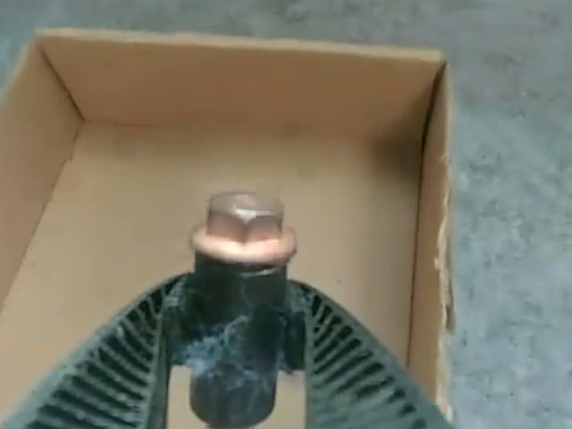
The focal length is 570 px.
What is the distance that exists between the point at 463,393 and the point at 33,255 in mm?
163

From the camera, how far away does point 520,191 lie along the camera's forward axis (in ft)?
0.73

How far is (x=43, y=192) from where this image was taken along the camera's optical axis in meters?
0.23

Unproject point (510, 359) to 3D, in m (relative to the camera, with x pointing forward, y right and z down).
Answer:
(0.192, 0.073, 0.047)

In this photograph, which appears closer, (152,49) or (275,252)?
(275,252)

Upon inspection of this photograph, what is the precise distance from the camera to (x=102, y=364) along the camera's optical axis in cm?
9.2

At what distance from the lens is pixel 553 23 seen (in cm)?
25.9

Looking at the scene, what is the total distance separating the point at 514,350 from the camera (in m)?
0.19

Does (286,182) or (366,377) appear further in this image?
(286,182)

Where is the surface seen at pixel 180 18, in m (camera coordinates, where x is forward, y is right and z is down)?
(0.284, -0.053, -0.099)

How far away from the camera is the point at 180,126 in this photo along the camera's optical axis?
24.4 centimetres

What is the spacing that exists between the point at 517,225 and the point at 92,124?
180 millimetres

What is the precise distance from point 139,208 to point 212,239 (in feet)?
0.42

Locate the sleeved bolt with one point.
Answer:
(232, 364)

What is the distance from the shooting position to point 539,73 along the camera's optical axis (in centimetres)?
24.7

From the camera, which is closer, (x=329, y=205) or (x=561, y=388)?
(x=561, y=388)

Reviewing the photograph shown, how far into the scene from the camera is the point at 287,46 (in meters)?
0.20

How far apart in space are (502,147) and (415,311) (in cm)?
8.6
